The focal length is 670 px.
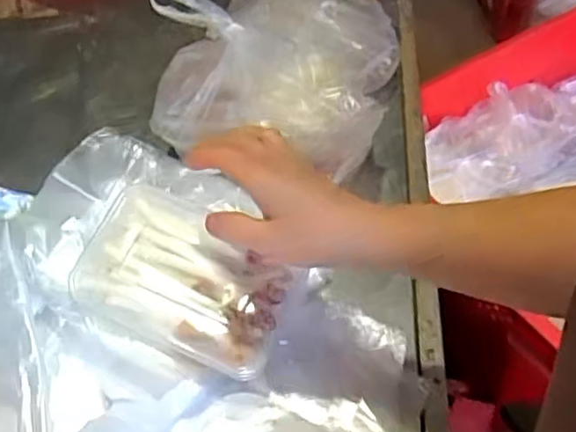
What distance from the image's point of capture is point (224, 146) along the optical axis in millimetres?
460

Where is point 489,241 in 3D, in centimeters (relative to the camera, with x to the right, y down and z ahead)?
(11.5, 1.5, 40.9)

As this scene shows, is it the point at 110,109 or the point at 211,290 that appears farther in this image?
the point at 110,109

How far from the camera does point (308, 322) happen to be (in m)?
0.533

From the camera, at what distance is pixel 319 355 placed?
1.717 feet

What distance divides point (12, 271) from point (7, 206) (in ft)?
0.316

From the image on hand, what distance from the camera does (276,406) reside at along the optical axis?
1.603ft

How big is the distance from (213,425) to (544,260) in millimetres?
248

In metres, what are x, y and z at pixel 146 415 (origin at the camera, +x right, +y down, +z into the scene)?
(-0.103, 0.145, 0.477)

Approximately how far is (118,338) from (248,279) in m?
0.109

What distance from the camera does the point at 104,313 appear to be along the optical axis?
504 millimetres

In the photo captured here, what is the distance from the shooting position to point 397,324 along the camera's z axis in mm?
546

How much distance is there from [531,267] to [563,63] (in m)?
0.796

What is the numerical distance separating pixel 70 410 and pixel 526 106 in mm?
816

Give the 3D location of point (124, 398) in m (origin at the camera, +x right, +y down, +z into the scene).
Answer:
(-0.122, 0.136, 0.491)

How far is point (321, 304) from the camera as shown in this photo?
0.549 metres

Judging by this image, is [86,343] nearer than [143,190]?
Yes

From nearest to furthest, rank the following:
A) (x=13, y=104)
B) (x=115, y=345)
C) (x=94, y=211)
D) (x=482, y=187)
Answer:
(x=115, y=345)
(x=94, y=211)
(x=13, y=104)
(x=482, y=187)

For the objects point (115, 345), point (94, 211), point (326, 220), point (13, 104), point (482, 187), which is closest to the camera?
point (326, 220)

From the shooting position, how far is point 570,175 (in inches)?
41.05

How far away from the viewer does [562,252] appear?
39.7 centimetres

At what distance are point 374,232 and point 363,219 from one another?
0.010m

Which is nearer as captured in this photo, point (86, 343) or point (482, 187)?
point (86, 343)
